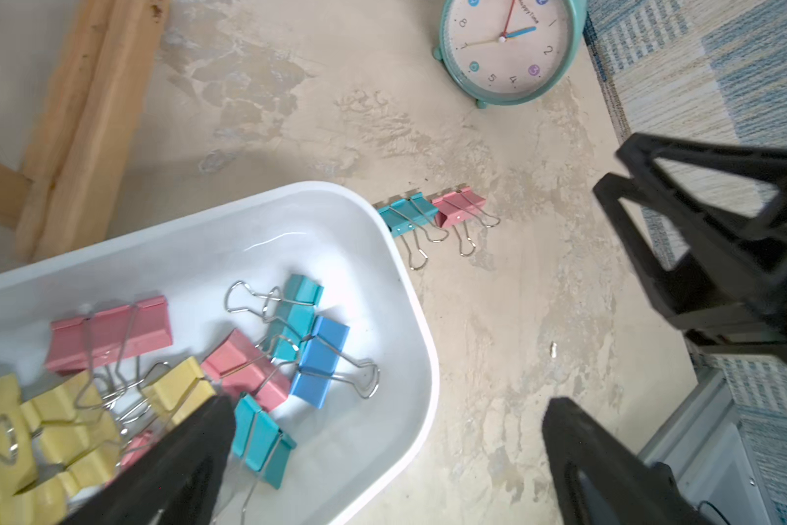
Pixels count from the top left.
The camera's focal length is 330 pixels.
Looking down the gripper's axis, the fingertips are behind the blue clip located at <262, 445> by 5.7cm.
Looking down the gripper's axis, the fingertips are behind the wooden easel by 7.4cm.
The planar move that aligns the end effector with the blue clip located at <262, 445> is 7.7cm to the left and 10.9cm down.
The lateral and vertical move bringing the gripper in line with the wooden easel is 15.3cm to the left and 3.1cm up.
